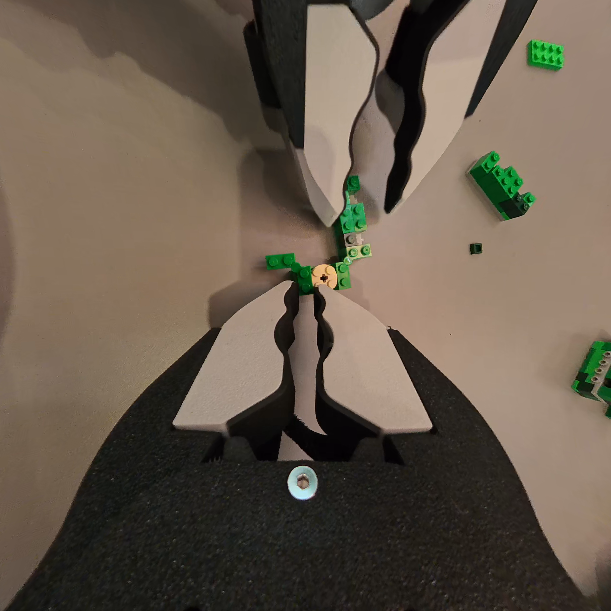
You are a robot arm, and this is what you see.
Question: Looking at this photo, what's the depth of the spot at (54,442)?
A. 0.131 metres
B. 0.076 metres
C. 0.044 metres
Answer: A

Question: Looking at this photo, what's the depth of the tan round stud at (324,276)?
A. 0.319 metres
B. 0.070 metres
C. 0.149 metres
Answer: C

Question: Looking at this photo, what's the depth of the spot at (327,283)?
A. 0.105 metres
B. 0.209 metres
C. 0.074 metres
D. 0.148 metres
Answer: D

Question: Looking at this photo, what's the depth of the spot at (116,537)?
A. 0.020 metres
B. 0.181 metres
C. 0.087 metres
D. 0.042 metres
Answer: D

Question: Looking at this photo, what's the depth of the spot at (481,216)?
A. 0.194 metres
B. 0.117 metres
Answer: A

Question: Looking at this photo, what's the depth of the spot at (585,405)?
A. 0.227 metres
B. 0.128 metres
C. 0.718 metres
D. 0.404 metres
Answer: A

